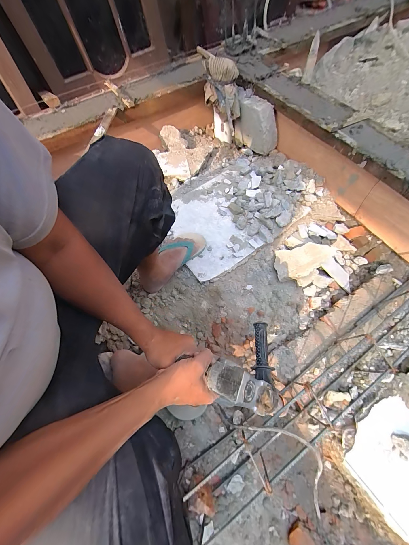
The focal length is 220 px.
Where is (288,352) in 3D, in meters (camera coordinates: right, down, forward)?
(0.275, 0.261, 0.709)

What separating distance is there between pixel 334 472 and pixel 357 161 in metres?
1.000

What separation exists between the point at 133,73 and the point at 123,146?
1429mm

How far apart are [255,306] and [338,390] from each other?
13.67 inches

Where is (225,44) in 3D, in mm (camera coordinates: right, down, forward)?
(107, -1145, 1088)

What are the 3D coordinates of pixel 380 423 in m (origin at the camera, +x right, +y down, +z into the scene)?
(0.461, 0.397, 0.569)

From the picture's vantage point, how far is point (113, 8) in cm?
99.1

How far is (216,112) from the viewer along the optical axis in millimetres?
1014

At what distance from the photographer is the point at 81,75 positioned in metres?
1.097

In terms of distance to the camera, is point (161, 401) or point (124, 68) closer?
point (161, 401)

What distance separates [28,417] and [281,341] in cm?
70.5

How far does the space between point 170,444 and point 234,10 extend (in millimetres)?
1550

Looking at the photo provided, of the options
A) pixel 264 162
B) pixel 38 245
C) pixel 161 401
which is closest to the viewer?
pixel 38 245

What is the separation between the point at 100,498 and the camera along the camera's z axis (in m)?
0.275

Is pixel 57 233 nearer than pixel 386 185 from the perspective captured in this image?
Yes

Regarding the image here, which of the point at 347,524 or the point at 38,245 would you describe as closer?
the point at 38,245

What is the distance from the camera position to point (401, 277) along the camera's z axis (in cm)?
81.5

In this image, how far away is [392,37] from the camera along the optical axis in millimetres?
1401

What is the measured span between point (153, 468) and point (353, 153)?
105.2 cm

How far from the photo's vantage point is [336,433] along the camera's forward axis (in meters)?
0.597

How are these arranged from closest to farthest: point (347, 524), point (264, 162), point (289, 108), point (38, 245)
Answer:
point (38, 245) → point (347, 524) → point (289, 108) → point (264, 162)

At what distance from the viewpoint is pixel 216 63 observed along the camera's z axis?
0.891 meters

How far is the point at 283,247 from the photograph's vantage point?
871 mm
